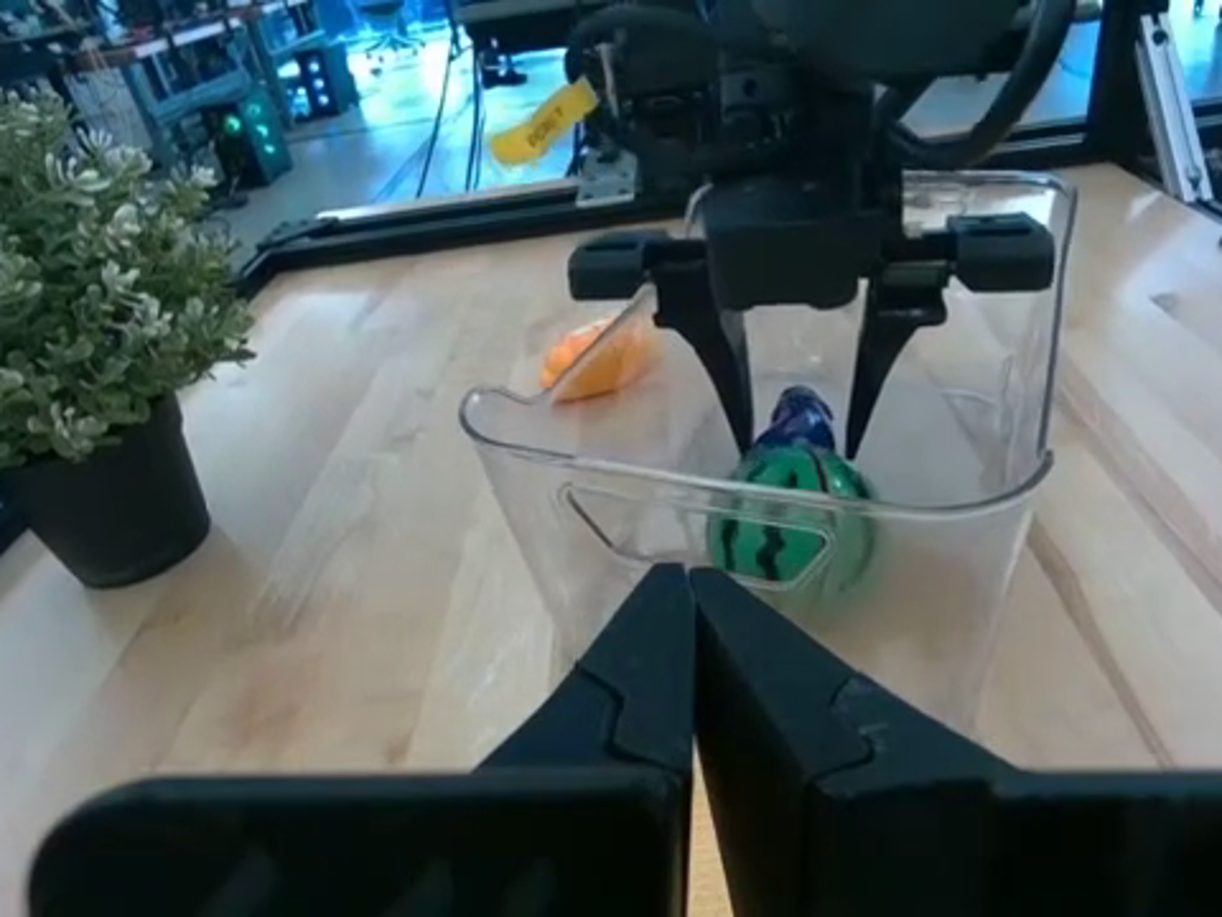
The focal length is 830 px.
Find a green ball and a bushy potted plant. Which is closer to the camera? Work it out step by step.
Green ball: pixel (770, 543), depth ≈ 22.1 cm
Bushy potted plant: pixel (21, 304), depth ≈ 28.0 cm
Comparison: 22.1 < 28.0
Answer: green ball
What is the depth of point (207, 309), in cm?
33.2
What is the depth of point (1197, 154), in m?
0.587
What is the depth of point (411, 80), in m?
4.750
